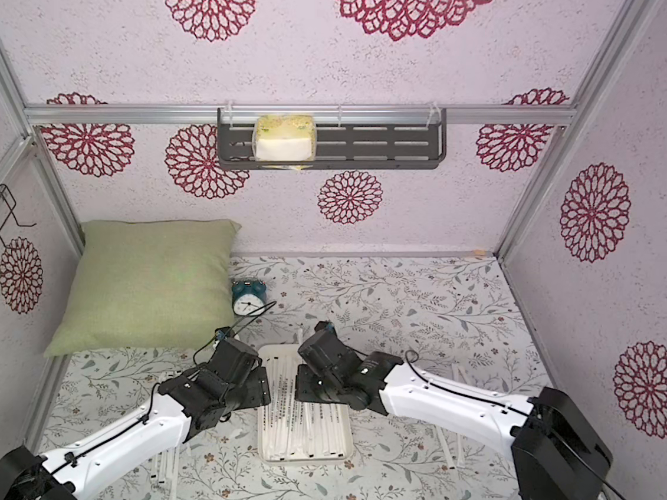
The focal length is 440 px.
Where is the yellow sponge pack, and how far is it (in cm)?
(277, 140), 92.1 cm
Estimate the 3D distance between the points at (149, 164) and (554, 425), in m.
0.959
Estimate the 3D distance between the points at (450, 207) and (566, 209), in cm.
26.2
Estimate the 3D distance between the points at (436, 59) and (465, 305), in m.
0.582
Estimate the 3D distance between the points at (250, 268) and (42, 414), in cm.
60.9
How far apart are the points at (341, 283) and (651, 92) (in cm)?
71.5
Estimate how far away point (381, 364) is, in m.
0.629
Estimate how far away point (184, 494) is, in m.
0.836
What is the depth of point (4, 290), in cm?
91.7
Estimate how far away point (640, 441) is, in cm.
81.2
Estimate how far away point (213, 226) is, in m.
1.164
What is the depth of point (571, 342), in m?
1.008
